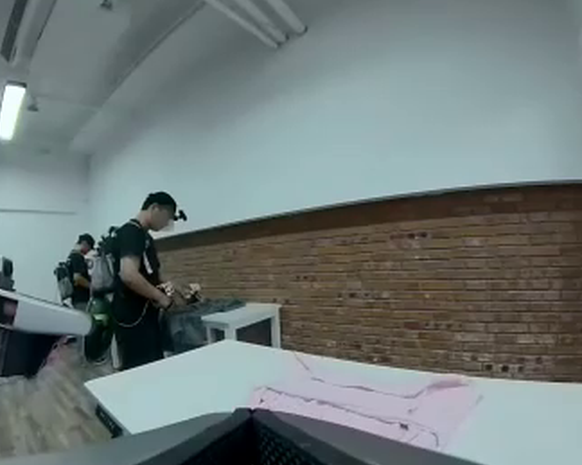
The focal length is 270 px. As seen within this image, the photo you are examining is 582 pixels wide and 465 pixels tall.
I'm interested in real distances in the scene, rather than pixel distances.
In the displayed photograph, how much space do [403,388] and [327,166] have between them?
1429mm

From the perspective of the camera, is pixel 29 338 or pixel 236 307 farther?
pixel 236 307

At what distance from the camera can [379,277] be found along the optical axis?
1658 mm

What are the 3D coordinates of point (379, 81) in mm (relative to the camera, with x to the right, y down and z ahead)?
(556, -933, 1601)

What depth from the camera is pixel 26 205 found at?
2886mm

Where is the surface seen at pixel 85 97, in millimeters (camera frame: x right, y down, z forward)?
(-2294, -1674, 2526)

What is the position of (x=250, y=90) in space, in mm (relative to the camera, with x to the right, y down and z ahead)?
(-298, -1151, 2098)

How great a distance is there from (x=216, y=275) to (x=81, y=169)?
3.372 metres

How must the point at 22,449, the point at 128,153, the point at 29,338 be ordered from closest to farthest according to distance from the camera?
the point at 29,338 → the point at 22,449 → the point at 128,153

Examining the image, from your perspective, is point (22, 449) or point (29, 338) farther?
point (22, 449)

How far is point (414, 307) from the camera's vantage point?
5.036 feet

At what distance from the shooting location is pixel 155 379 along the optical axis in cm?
62.4

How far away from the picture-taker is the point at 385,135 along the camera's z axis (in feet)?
5.182

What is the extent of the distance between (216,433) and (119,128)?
420.4 cm

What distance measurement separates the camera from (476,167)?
1.325 metres

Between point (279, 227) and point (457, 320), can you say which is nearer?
point (457, 320)

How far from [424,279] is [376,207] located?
0.523 meters

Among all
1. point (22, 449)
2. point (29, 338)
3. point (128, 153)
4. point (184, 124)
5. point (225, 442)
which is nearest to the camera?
point (225, 442)

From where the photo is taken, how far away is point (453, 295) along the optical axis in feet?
4.697

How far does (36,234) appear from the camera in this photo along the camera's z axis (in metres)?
2.983

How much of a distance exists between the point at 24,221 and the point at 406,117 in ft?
15.341

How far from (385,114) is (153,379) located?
1751 mm

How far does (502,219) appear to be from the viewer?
134.0 cm
